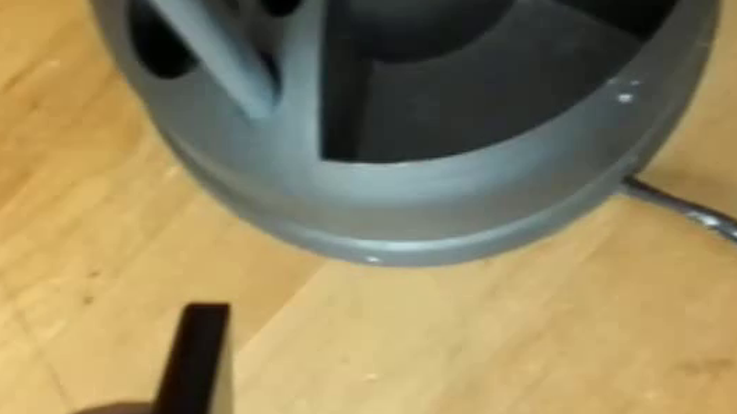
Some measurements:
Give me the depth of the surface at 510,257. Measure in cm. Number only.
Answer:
27.9
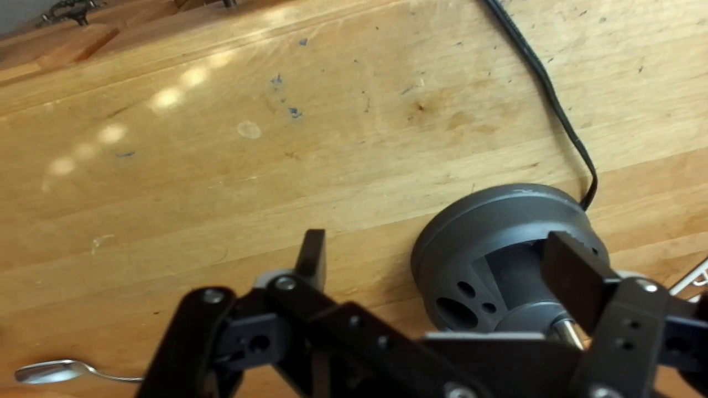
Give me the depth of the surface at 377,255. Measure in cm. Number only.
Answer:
39.0
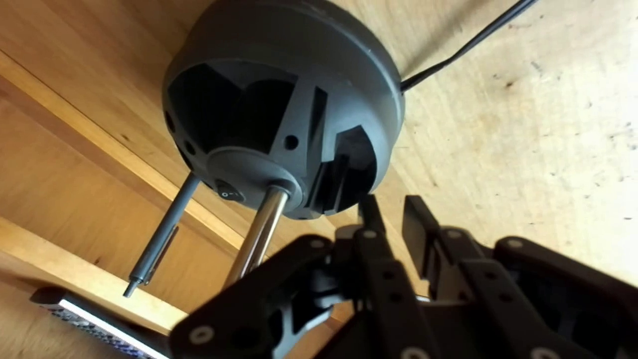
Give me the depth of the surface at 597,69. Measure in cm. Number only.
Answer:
21.0
